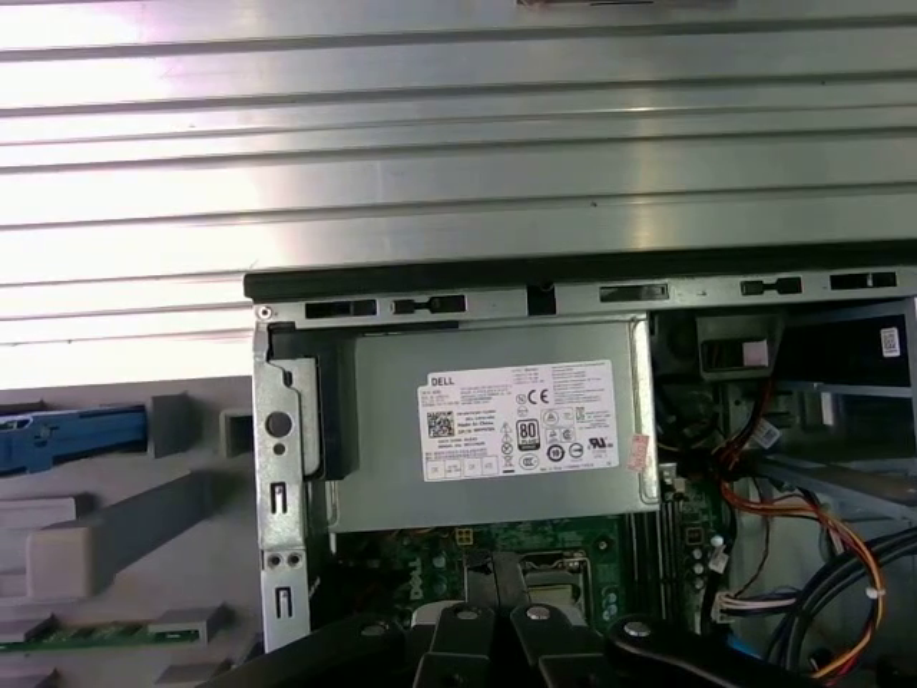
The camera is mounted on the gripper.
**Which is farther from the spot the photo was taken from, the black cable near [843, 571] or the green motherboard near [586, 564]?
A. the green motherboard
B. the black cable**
A

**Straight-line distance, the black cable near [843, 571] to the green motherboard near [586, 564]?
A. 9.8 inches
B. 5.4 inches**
B

